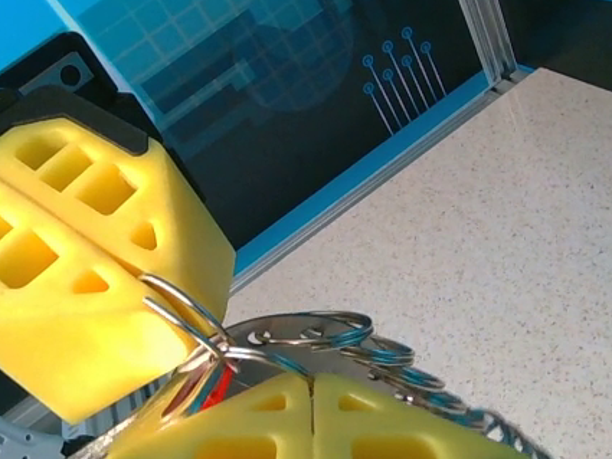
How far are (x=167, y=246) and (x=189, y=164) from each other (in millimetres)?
730

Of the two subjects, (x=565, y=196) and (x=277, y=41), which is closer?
(x=565, y=196)

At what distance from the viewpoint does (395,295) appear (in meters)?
0.683

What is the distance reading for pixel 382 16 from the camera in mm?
806

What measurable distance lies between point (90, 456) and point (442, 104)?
0.709m

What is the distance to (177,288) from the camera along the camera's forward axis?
0.093 m

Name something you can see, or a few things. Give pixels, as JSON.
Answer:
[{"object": "keyring", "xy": [307, 330]}]

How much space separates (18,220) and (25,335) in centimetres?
2.3

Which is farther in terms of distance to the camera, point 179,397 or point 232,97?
point 232,97

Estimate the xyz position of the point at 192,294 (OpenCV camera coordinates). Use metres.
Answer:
(-0.019, 0.011, 0.095)

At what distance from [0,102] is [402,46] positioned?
0.787 meters

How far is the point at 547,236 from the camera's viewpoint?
2.081 feet

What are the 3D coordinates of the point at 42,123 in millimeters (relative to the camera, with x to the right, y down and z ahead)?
(-57, -23, 121)

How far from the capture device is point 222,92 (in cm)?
77.2

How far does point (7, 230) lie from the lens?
10.9cm

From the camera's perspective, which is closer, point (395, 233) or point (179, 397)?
point (179, 397)

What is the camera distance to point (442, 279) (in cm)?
66.5

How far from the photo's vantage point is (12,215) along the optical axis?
105mm
